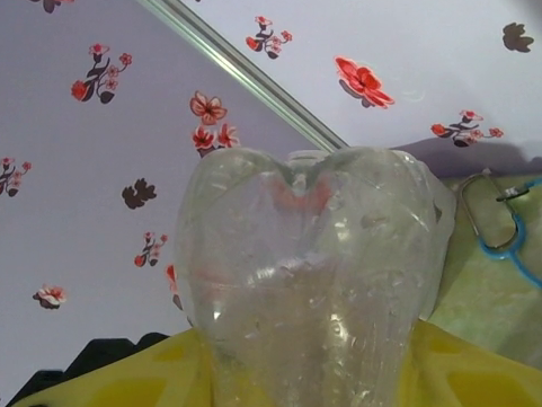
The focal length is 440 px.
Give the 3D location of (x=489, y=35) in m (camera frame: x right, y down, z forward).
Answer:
(0.250, -0.192, 0.475)

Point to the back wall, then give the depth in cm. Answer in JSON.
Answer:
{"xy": [441, 44], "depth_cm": 52.7}

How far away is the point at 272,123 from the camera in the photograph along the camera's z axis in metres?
0.871

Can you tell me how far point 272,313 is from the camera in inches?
3.25

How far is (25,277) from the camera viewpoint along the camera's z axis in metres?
0.700

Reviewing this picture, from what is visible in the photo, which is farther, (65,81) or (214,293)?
(65,81)

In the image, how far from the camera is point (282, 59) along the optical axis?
0.752 m

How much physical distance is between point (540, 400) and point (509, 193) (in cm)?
62.6

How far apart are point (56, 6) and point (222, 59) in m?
0.279

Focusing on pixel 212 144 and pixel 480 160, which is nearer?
pixel 480 160

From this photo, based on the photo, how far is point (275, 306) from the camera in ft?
0.271

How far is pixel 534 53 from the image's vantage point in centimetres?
46.1

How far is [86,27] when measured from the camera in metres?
0.726

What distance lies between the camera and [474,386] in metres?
0.070

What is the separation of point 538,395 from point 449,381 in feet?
0.040

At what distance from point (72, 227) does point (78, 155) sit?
117 mm

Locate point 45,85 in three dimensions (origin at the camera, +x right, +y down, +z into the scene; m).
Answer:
(-0.357, -0.188, 0.705)

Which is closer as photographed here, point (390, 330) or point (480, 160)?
point (390, 330)
